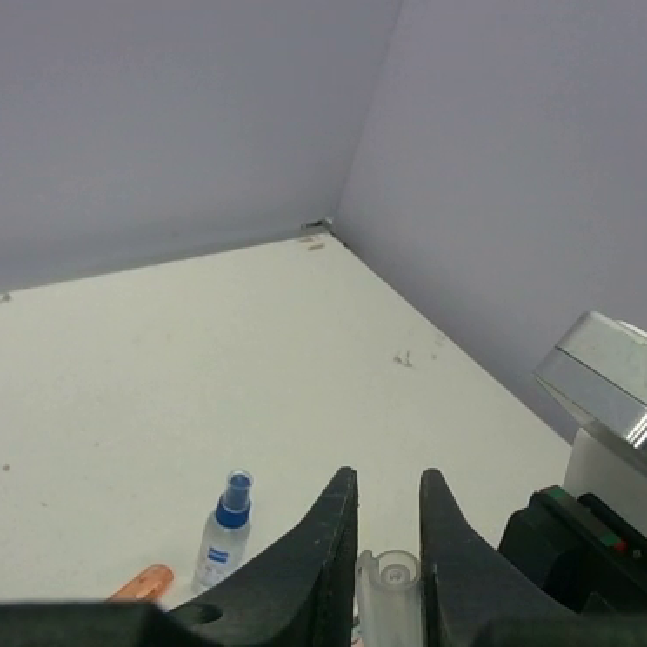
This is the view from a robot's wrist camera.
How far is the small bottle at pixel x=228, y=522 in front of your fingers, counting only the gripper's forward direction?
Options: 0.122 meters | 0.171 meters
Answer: 0.171 meters
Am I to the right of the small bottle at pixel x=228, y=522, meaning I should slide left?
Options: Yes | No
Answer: Yes
